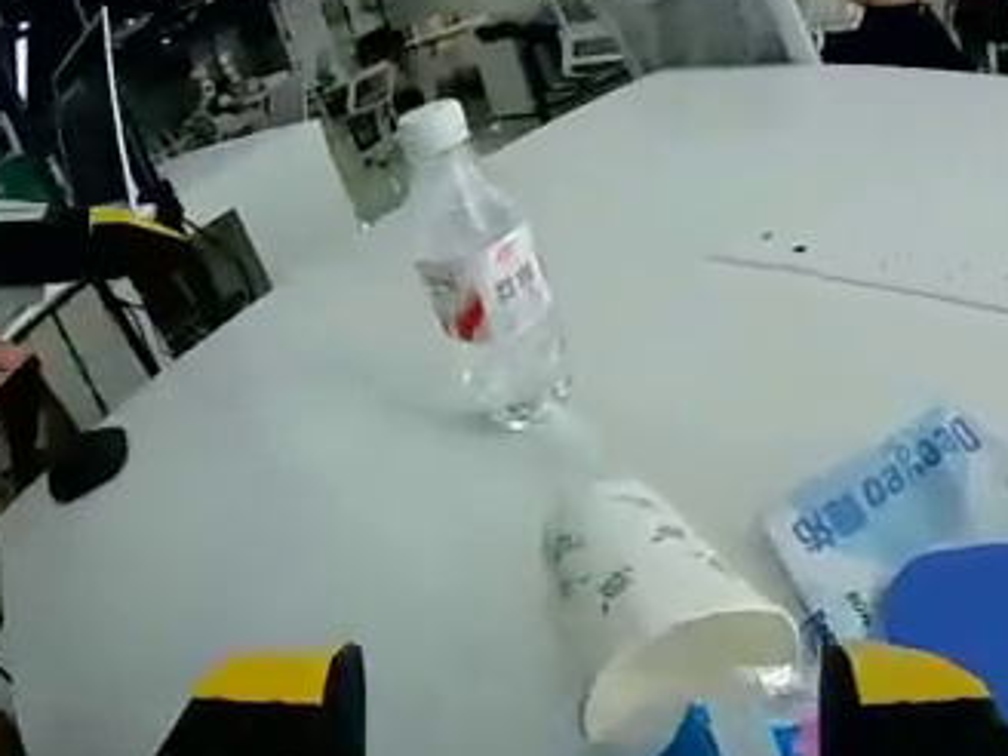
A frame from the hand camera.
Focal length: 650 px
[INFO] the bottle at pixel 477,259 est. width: 5.7 centimetres
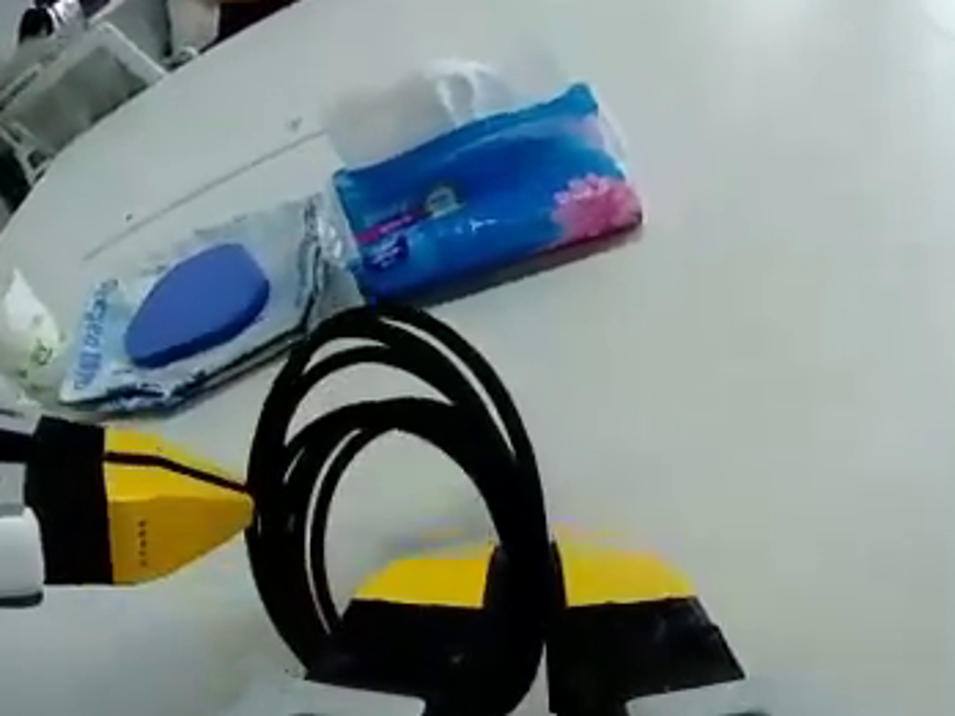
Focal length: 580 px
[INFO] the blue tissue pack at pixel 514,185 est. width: 7.1 centimetres
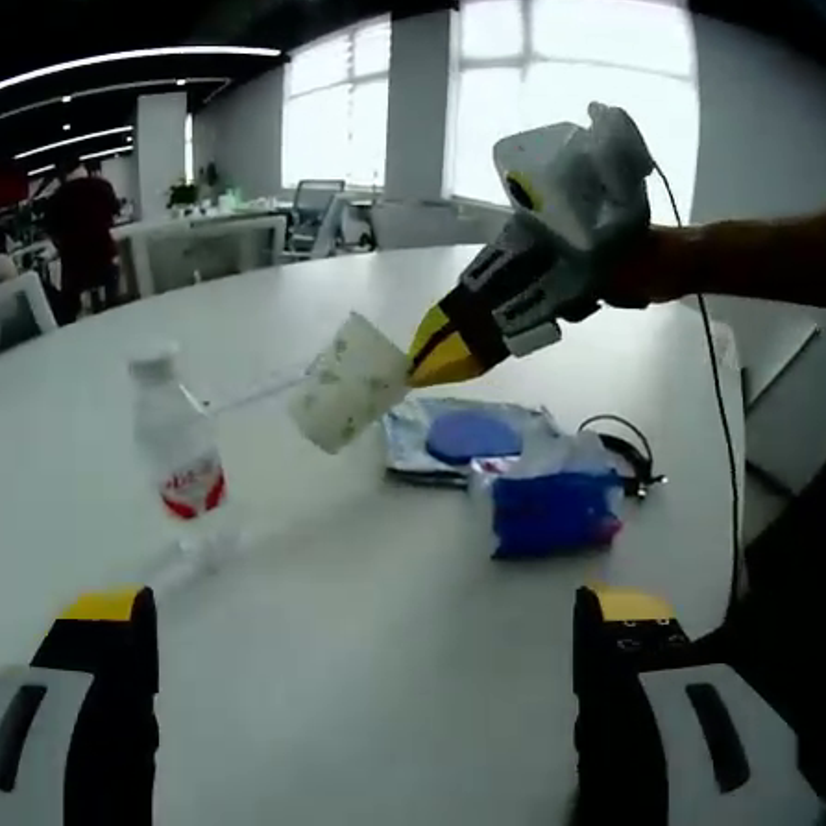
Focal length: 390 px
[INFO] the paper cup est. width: 6.0 centimetres
